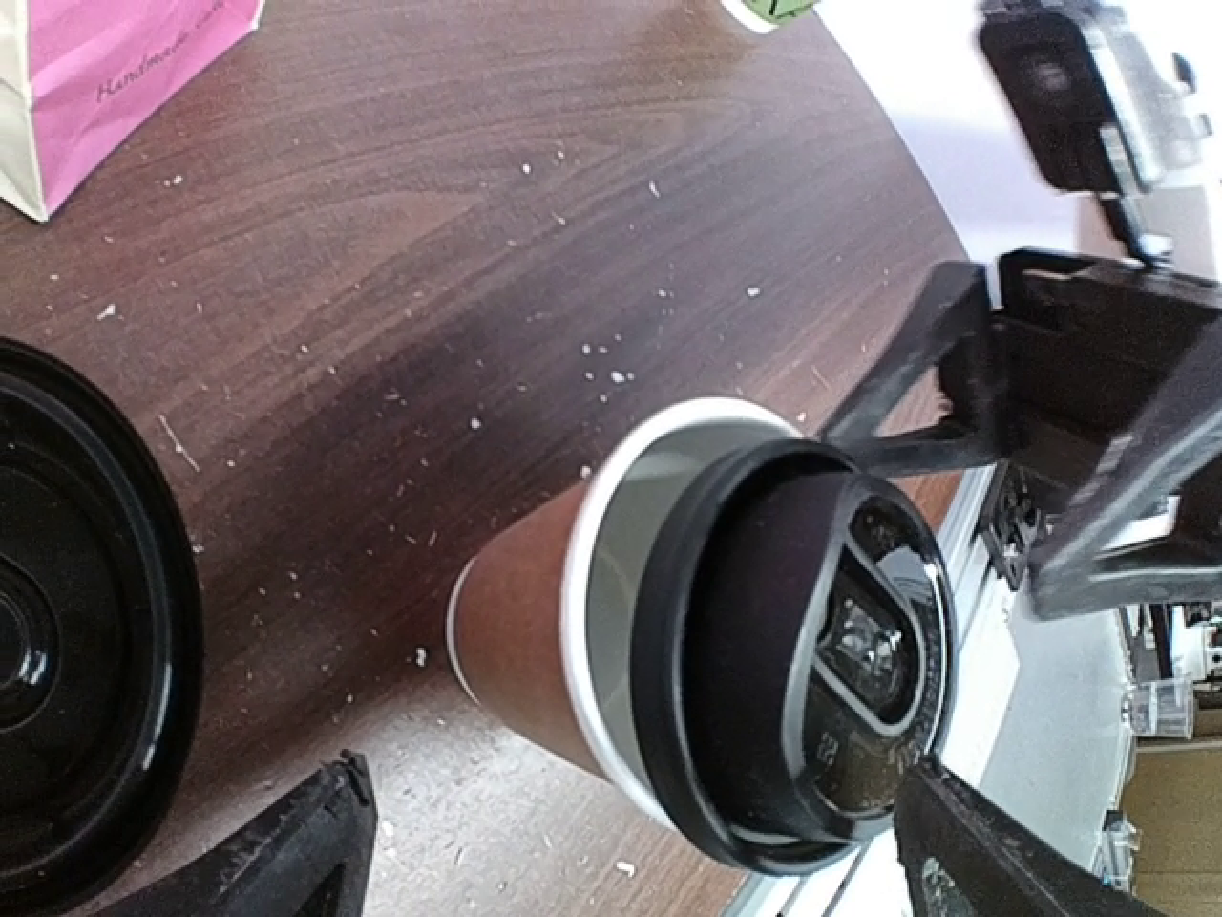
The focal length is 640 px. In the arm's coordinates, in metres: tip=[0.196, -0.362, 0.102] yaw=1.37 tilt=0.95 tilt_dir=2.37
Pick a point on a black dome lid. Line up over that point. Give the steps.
Black dome lid: pixel (100, 591)
Spot straight below the gripper: (635, 805)
Offset right in the picture ≈ -0.086 m
Offset up in the picture ≈ 0.027 m
Picture right, in the arm's axes = (cos(yaw), sin(yaw)) = (cos(1.37), sin(1.37)) = (0.199, 0.980)
Picture up, in the arm's axes = (-sin(yaw), cos(yaw)) = (-0.980, 0.199)
Move = offset right · picture right + offset up · picture up = -0.086 · (0.199, 0.980) + 0.027 · (-0.980, 0.199) = (-0.044, -0.079) m
New position = tip + move = (0.196, -0.362) + (-0.044, -0.079) = (0.152, -0.441) m
Length of the move = √((-0.044)² + (-0.079)²) = 0.090 m
Already lined up (within 0.02 m)? 0.090 ≥ 0.02, so no
